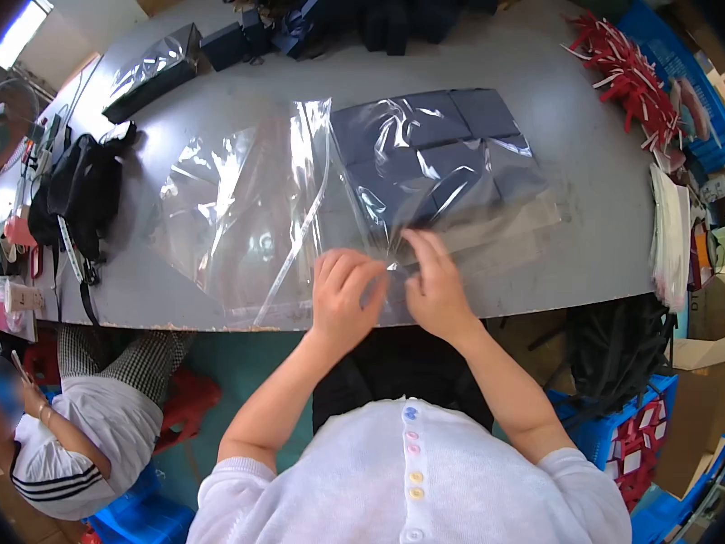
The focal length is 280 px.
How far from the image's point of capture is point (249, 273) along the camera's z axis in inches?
15.36

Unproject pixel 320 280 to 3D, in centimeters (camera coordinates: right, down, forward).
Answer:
(-4.4, 0.9, 29.8)

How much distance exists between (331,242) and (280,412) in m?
0.243

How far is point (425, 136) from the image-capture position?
33.3 cm

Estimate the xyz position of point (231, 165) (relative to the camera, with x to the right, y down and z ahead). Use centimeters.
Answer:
(-21.8, -17.7, 40.9)

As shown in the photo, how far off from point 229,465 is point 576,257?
60.8 centimetres

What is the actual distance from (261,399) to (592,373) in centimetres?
67.6

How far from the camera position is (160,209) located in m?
0.412

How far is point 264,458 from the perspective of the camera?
0.310m

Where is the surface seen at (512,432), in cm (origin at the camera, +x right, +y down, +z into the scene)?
(21.1, 22.5, 30.7)

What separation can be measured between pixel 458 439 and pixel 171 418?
109.4cm

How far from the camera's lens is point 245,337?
1063mm

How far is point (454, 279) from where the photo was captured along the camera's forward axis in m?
0.313

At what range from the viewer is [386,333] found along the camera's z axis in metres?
0.413

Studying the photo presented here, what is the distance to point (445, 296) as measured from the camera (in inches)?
11.74

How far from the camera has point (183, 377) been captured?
2.801 ft
